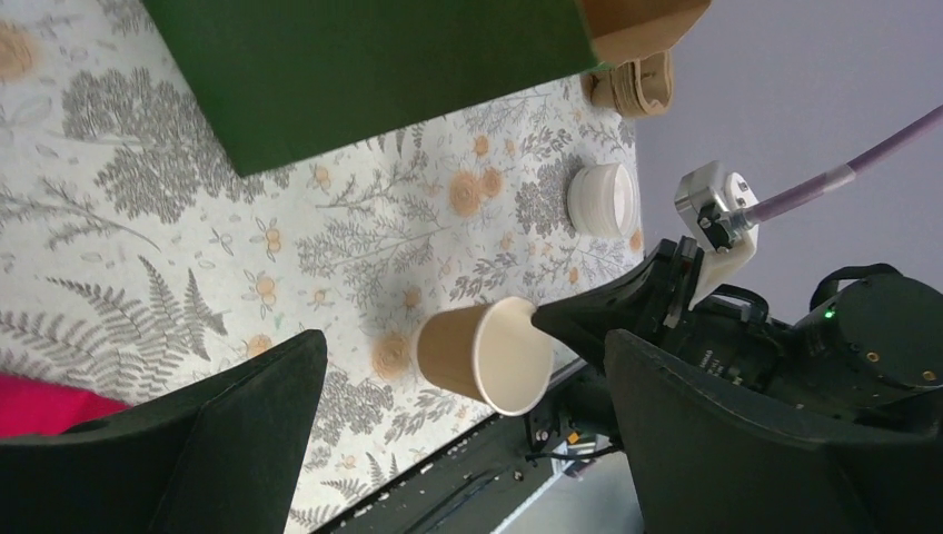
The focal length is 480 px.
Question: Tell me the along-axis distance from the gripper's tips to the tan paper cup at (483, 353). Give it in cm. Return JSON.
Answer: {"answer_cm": 10.1}

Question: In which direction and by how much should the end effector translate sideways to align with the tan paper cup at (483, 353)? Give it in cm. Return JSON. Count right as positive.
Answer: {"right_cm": 0.9}

